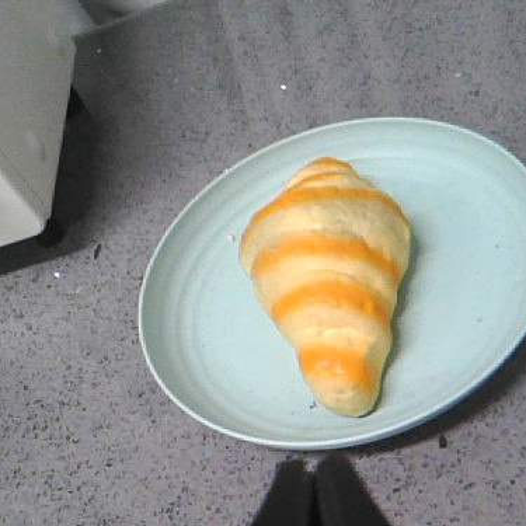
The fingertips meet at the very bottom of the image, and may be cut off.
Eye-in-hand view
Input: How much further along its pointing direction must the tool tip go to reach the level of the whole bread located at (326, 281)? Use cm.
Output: 18.5cm
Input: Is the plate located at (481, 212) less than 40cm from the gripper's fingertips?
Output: Yes
